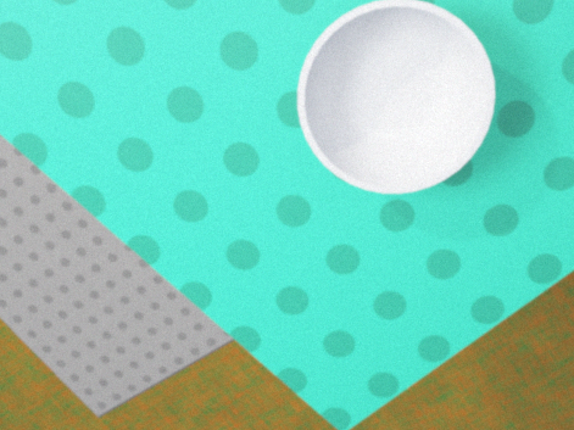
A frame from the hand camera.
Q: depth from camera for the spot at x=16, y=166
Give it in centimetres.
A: 38.2 centimeters
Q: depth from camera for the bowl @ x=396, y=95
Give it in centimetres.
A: 34.4 centimeters
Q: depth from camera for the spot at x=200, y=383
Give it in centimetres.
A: 123.4 centimeters
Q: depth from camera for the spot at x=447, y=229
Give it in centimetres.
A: 37.3 centimeters
